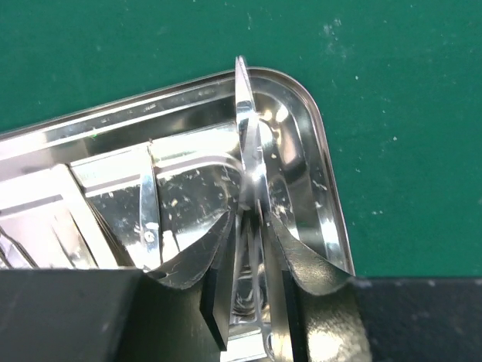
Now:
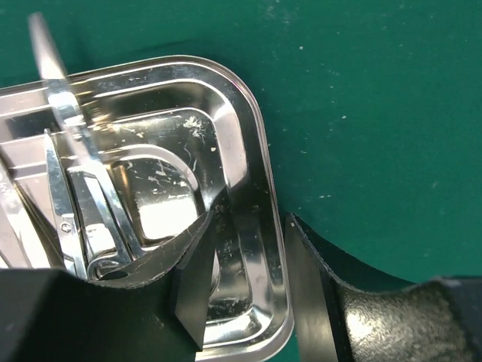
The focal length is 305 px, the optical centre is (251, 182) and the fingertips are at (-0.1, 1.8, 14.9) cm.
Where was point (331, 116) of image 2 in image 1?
[383, 137]
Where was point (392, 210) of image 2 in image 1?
[441, 225]
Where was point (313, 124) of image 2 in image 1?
[366, 145]
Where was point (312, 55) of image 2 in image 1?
[366, 84]
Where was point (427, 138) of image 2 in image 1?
[471, 157]
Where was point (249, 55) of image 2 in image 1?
[311, 84]
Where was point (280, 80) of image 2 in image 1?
[337, 106]
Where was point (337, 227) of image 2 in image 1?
[388, 242]
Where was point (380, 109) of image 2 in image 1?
[427, 131]
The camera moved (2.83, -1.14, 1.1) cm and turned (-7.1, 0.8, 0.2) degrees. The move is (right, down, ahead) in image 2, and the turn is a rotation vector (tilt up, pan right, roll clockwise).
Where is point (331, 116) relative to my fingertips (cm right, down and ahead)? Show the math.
Same point in image 1: (383, 137)
Lens distortion: small
With the camera's turn undone = (383, 137) rotated by (7.1, -0.8, -0.2) degrees = (381, 97)
Parallax in x = 381 - 331 = 50 px
Pixels from centre = 381 - 251 = 130 px
Depth = (focal length * move right - pixels from centre * move ahead) / parallax = (305 * 2.83 - 130 * 1.1) / 50 = (863.15 - 143) / 50 = 720.15 / 50 = 14.4 cm
Right of the camera = (x - centre x) * depth / focal length = (331 - 251) * 14.4 / 305 = 3.8 cm
Down from the camera = (y - centre y) * depth / focal length = (116 - 182) * 14.4 / 305 = -3.1 cm
From the fingertips = (right, down, depth) - fingertips = (3.8, -3.1, 14.4) - (-0.1, 1.8, 14.9) = (3.9, -4.9, -0.5) cm
Is that point where the fingertips would close? no
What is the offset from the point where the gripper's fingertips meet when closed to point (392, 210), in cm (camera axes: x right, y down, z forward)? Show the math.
Same point in image 1: (441, 225)
Lens distortion: small
With the camera's turn undone = (441, 225) rotated by (7.1, -0.8, -0.2) degrees = (433, 186)
Parallax in x = 433 - 392 = 41 px
Pixels from centre = 433 - 251 = 182 px
Depth = (focal length * move right - pixels from centre * move ahead) / parallax = (305 * 2.83 - 182 * 1.1) / 41 = (863.15 - 200.2) / 41 = 662.95 / 41 = 16.2 cm
Right of the camera = (x - centre x) * depth / focal length = (392 - 251) * 16.2 / 305 = 7.5 cm
Down from the camera = (y - centre y) * depth / focal length = (210 - 182) * 16.2 / 305 = 1.5 cm
From the fingertips = (right, down, depth) - fingertips = (7.5, 1.5, 16.2) - (-0.1, 1.8, 14.9) = (7.6, -0.3, 1.3) cm
Is that point where the fingertips would close? no
